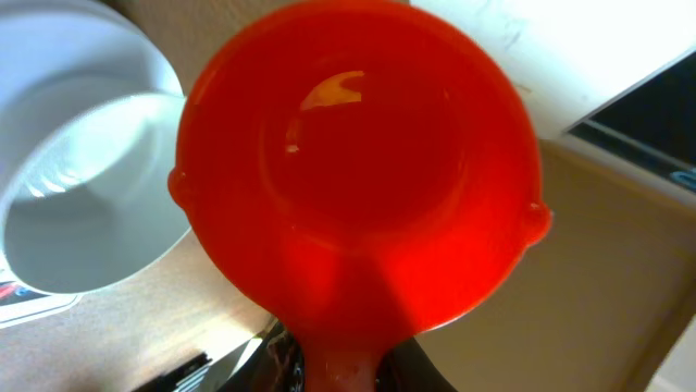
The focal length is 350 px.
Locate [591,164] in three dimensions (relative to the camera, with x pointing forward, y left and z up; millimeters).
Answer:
(860, -596, 78)

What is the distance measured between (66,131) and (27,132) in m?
0.02

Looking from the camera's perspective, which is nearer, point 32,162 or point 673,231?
point 32,162

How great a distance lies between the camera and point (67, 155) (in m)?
0.19

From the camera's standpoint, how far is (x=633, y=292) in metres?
0.85

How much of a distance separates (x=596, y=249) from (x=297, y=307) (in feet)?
3.30

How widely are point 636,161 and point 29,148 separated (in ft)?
3.51

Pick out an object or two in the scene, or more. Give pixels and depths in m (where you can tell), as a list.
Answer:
- bowl (75, 207): 0.208 m
- scoop (359, 163)

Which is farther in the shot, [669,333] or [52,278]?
[669,333]

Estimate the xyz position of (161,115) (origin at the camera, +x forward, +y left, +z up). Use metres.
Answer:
(0.214, 0.114, 0.049)

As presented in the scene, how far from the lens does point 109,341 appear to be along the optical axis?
0.38 meters

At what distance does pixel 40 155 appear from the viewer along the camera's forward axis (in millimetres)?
132

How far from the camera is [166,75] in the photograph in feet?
0.72

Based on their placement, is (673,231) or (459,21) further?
(673,231)

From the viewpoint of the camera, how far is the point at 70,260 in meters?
0.20

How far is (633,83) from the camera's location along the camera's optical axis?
0.51m

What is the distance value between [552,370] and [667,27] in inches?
33.84

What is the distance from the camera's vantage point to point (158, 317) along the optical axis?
0.44 meters
